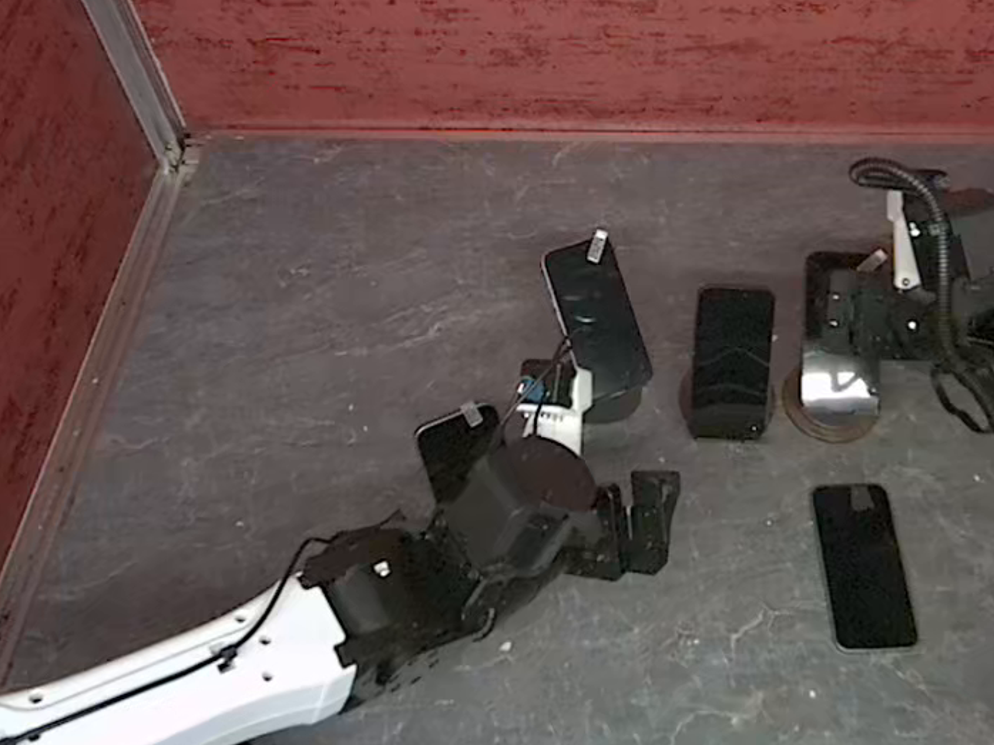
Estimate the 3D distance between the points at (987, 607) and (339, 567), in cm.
58.7
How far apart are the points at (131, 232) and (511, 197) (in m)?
0.45
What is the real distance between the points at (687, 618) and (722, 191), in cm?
49.1
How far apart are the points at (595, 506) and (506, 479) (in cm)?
13.0
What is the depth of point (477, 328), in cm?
106.7
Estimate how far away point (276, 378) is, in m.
1.02
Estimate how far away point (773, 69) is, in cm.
118.3
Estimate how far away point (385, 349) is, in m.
1.05
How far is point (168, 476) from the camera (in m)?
0.96
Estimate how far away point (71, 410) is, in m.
1.06
